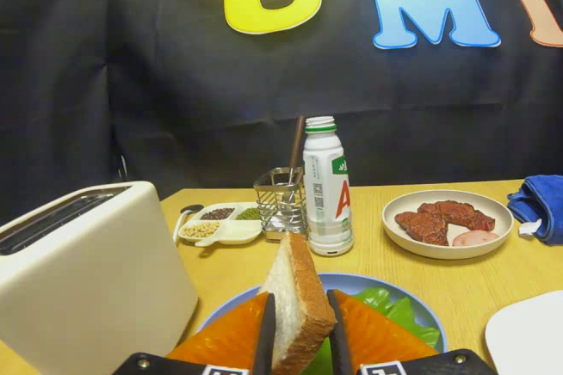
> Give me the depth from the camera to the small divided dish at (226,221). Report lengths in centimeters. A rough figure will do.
52 centimeters, roughly.
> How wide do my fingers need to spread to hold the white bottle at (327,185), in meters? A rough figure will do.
Approximately 0.06 meters.
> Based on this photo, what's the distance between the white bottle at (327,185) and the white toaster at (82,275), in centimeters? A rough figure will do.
About 30 centimeters.
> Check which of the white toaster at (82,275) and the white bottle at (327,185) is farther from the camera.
The white bottle is the more distant one.
